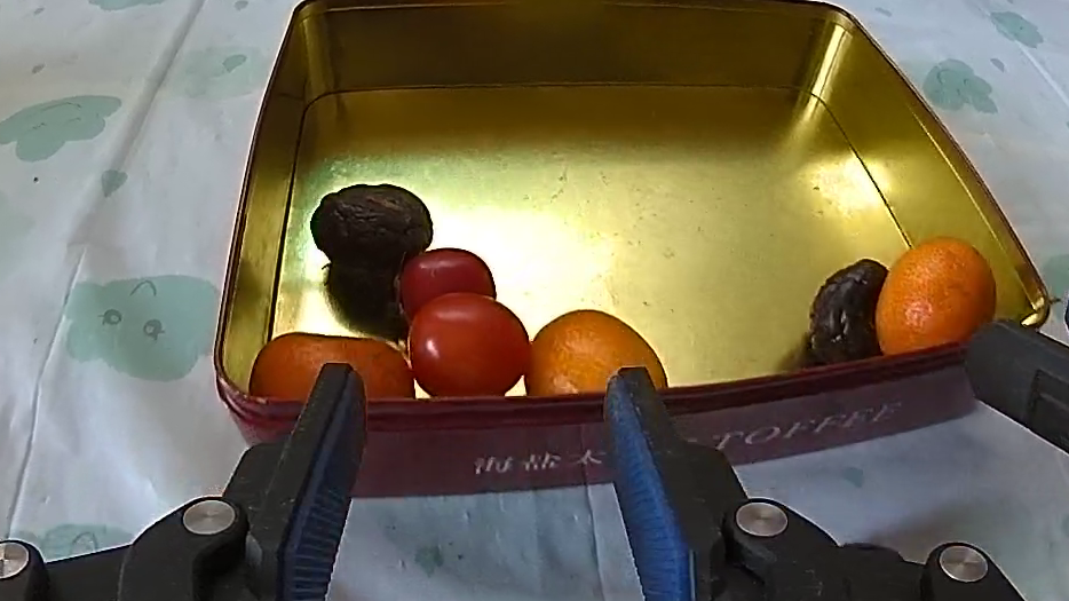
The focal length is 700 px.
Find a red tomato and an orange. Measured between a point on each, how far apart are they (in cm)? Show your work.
Red tomato: pixel (467, 347), depth ≈ 17.2 cm
Orange: pixel (937, 295), depth ≈ 16.1 cm
Difference in the image plane ≈ 12.8 cm
Depth difference = 17.2 - 16.1 = 1.1 cm
Total distance = √(difference in the image plane² + depth difference²) = √(12.8² + 1.1²) = 12.8 cm
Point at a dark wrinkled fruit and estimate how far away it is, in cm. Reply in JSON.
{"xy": [842, 332], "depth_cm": 19.4}
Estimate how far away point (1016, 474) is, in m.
0.172
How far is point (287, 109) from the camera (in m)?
0.247
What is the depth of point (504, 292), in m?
0.227
